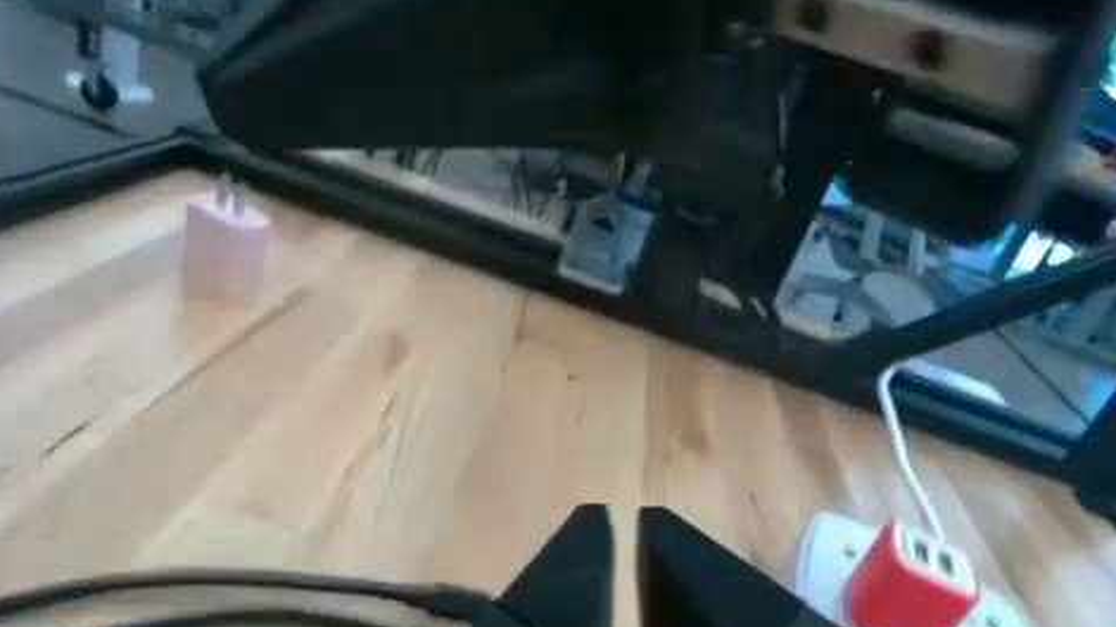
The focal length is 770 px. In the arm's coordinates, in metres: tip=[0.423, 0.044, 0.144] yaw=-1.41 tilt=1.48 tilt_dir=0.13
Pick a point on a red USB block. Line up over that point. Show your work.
Red USB block: at (910, 590)
Where the gripper would land: below the picture
Error right in the picture ≈ 0.121 m
Error up in the picture ≈ 0.099 m
Picture right, in the arm's axes = (cos(yaw), sin(yaw)) = (cos(-1.41), sin(-1.41)) = (0.160, -0.987)
Picture up, in the arm's axes = (-sin(yaw), cos(yaw)) = (0.987, 0.160)
Move = error right × picture right + error up × picture up = 0.121 × (0.160, -0.987) + 0.099 × (0.987, 0.160) = (0.117, -0.104) m
New position = tip + move = (0.423, 0.044) + (0.117, -0.104) = (0.540, -0.060) m
Distance to move = √(0.117² + (-0.104)²) = 0.157 m
Lined up before the move (within 0.02 m)? 0.157 ≥ 0.02, so no
